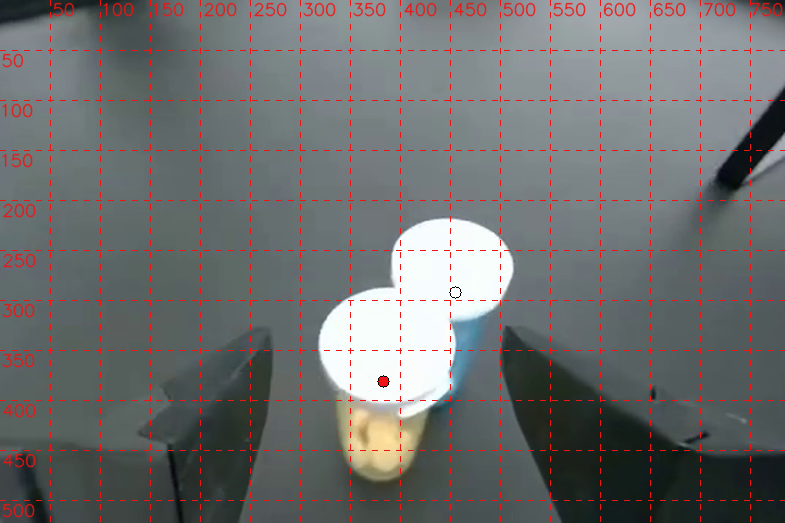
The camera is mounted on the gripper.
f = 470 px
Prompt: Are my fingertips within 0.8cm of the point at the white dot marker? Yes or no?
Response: no

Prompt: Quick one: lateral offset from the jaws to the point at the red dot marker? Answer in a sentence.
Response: That's 0.2cm to the left.

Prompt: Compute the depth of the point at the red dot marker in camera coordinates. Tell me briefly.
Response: About 9.4cm from the camera.

